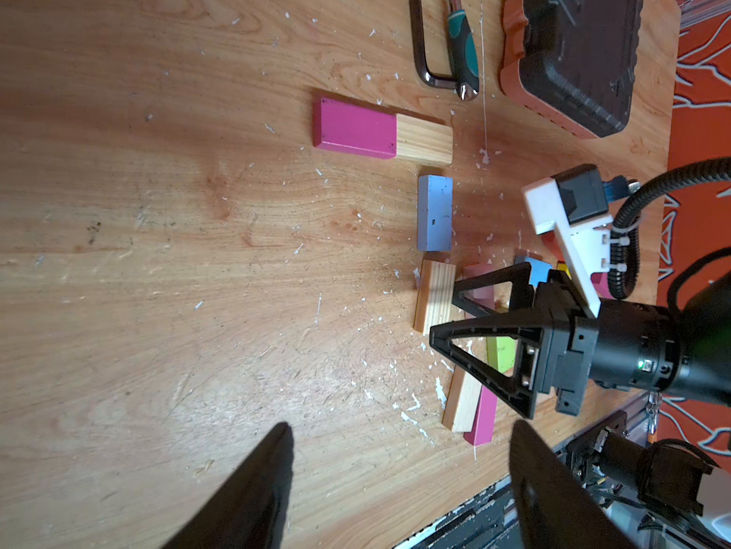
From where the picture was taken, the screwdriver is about 10.5 inches away.
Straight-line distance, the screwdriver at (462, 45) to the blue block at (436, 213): 5.3 inches.
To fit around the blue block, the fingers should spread 1.2 inches.
